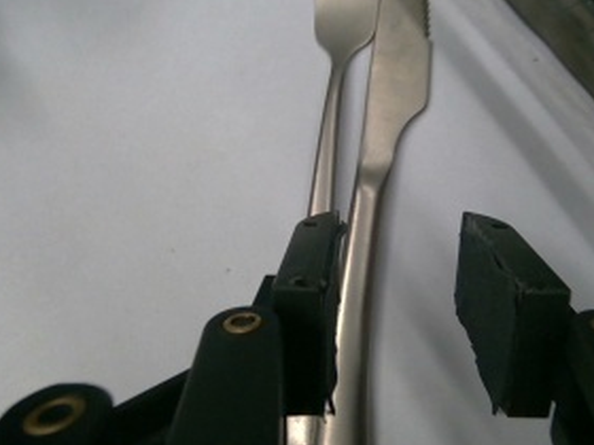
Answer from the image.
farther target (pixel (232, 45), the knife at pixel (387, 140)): pixel (232, 45)
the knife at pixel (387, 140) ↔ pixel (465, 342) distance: 6.9 centimetres
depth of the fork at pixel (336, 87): 16.0 centimetres
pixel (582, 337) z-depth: 6.1 centimetres
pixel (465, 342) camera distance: 13.4 centimetres
